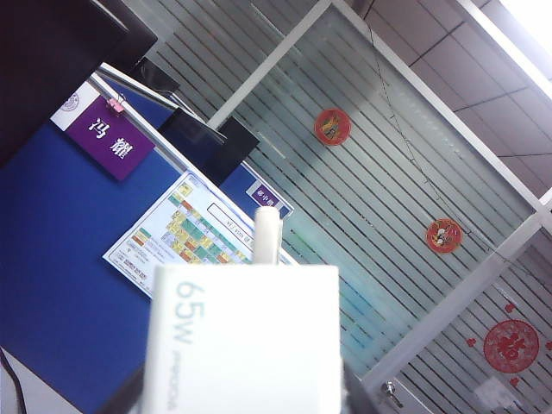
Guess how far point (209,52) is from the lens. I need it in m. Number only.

1.90

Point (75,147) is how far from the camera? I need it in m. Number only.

0.64

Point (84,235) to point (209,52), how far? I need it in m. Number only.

1.48

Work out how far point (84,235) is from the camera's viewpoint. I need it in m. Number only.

0.65

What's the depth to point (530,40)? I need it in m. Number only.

2.03

